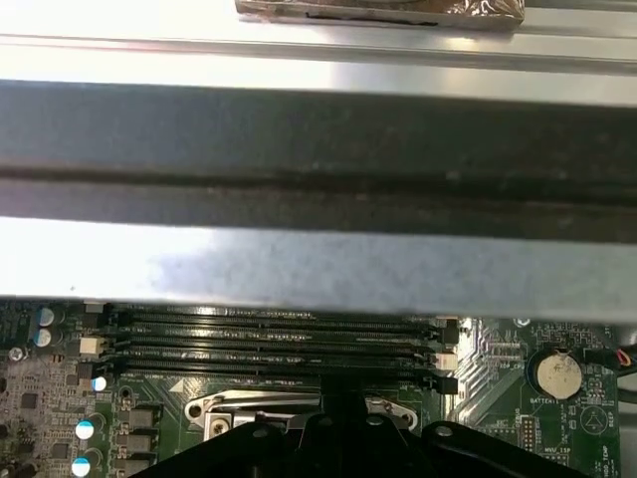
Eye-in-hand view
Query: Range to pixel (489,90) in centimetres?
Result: I'd say 21.9 centimetres.
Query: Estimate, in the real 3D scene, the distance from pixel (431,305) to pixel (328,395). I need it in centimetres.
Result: Approximately 11.5 centimetres.
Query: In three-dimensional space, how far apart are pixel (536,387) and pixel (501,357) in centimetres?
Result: Best guess: 2.0 centimetres.
